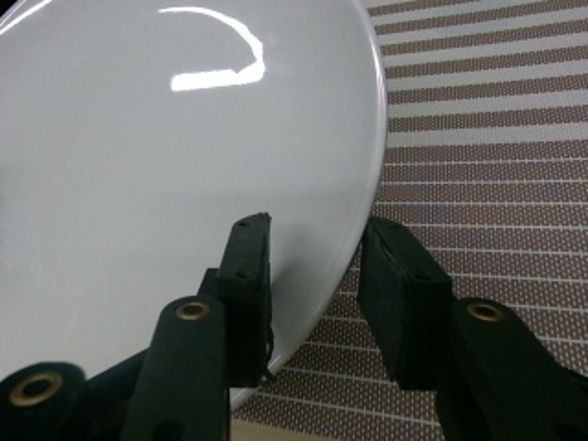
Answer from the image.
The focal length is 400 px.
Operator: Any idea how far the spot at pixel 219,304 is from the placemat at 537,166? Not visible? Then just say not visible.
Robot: 19.1 cm
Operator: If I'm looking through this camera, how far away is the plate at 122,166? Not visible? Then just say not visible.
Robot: 16.2 cm
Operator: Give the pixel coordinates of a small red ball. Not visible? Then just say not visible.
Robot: not visible
